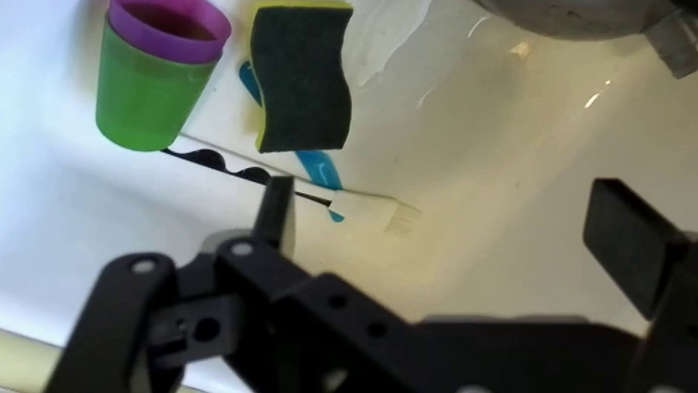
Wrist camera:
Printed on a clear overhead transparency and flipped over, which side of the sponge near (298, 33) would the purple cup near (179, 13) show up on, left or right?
right
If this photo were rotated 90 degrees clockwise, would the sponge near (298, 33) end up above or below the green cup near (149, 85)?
below
